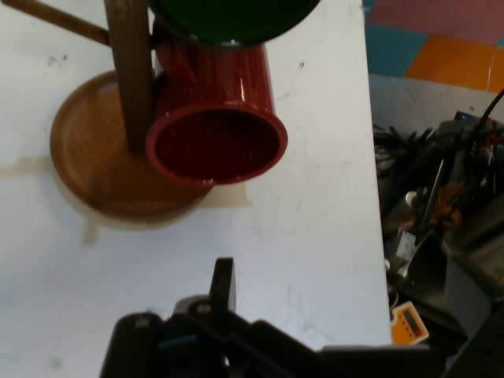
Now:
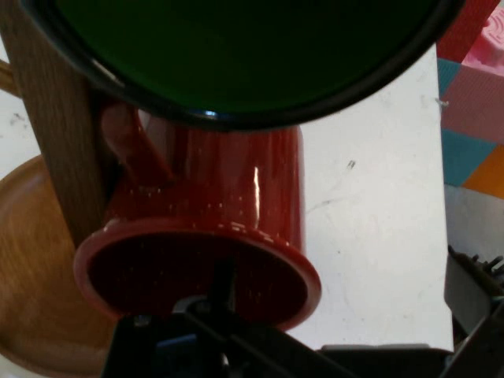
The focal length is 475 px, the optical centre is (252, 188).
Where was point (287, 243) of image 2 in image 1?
[266, 109]
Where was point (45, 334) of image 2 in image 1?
[119, 197]
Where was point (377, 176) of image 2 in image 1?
[321, 72]
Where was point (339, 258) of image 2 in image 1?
[299, 131]
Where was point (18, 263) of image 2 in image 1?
[89, 157]
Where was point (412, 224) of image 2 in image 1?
[347, 103]
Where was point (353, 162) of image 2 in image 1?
[302, 63]
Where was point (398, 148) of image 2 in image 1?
[334, 49]
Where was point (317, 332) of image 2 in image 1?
[289, 178]
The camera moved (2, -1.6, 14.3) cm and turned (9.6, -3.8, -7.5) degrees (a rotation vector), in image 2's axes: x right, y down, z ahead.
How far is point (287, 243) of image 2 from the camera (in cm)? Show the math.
Same point in image 1: (266, 109)
Lens distortion: small
Without the rotation = (266, 109) rotated by (-9.6, 3.8, 7.5) degrees = (302, 193)
Shift in y = 193 - 243 = -50 px
Pixels from centre = 193 - 188 = 5 px
Depth = (focal length * move down - pixels from centre * move ahead) / shift = (475 * (-1.6) - 5 * 14.3) / (-50) = (-760 - 71.5) / (-50) = -831.5 / (-50) = 16.6 cm
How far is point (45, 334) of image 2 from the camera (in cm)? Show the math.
Same point in image 1: (119, 197)
Lens distortion: small
Without the rotation = (119, 197) rotated by (-9.6, 3.8, 7.5) degrees = (146, 261)
Shift in x = 146 - 45 = 101 px
Pixels from centre = 146 - 252 = -106 px
Depth = (focal length * move right - pixels from centre * move ahead) / shift = (475 * 2 - (-106) * 14.3) / 101 = (950 - (-1515.8)) / 101 = 2465.8 / 101 = 24.4 cm
